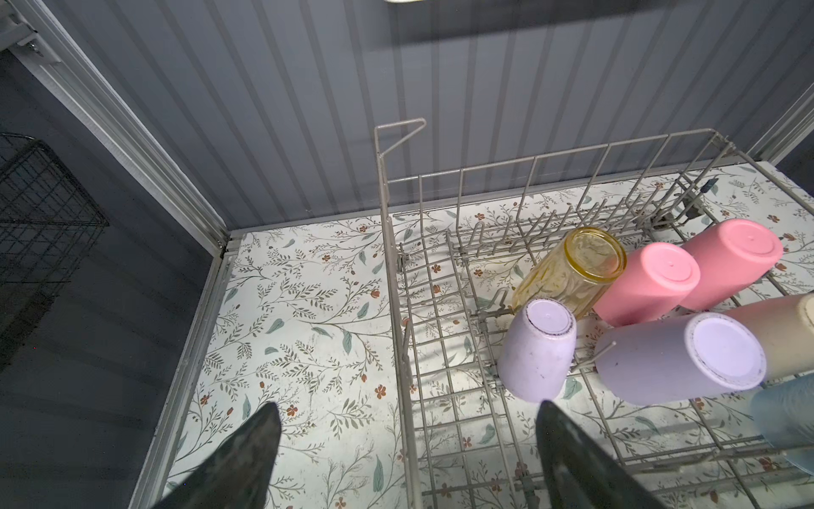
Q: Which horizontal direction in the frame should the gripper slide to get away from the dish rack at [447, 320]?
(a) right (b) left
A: b
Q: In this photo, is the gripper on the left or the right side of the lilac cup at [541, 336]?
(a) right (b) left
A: b
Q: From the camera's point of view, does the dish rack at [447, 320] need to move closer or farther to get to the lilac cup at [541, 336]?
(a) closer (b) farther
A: a
